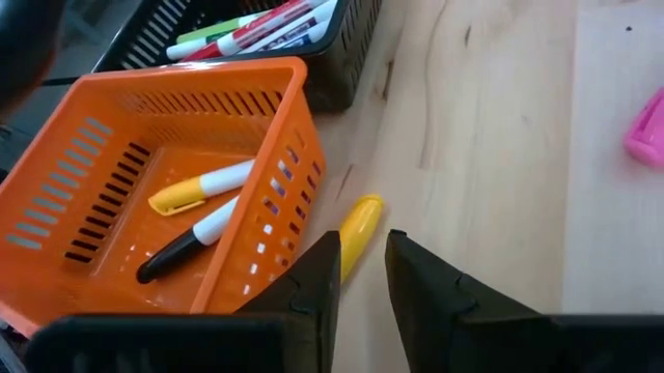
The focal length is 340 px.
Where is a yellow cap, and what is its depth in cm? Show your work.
Location: (358, 227)
Endpoints: (341, 228), (367, 242)
Size in the image = sqrt((367 - 341)**2 + (242 - 228)**2) = 30 px
Physical size ~ 1.2 cm
Depth = focal length * physical size / size in the image = 340 * 1.2 / 30 = 13.6 cm
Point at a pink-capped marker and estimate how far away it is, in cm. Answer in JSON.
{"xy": [644, 136], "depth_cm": 11.3}
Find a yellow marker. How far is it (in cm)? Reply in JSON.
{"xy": [185, 195], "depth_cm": 17.5}
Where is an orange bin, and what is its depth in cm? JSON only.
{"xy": [148, 127], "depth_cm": 20.2}
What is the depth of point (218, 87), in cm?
14.4
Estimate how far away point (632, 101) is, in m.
0.12
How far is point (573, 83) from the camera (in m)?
0.13
